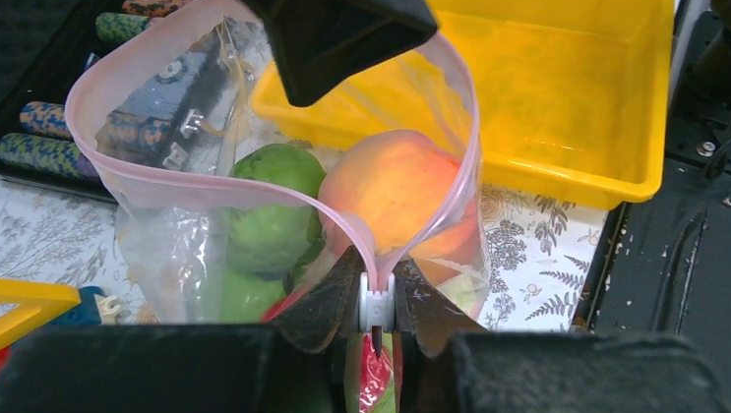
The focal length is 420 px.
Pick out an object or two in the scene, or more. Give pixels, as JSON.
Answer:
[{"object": "zipper", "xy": [259, 191]}]

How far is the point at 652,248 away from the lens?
358mm

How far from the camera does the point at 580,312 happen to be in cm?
34.8

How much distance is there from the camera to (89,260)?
0.441 m

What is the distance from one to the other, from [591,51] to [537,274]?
0.883 feet

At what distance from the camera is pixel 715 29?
432 mm

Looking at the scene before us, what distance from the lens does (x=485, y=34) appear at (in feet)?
1.600

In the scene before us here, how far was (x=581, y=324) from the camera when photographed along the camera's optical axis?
344 millimetres

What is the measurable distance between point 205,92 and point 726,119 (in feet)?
1.757

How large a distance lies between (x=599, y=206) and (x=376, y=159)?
27.6cm

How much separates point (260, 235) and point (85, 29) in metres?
0.515

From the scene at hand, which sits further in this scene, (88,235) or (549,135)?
(88,235)

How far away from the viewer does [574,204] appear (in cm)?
38.7

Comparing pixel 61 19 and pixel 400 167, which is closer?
pixel 400 167

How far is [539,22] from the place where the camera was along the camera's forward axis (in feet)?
1.565

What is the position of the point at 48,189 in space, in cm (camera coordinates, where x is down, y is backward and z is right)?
(-1.8, -46.1, -33.7)

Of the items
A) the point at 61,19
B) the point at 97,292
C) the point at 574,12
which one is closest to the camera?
the point at 97,292

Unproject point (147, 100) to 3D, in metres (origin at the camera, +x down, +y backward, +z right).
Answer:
(-0.117, -0.475, -0.241)
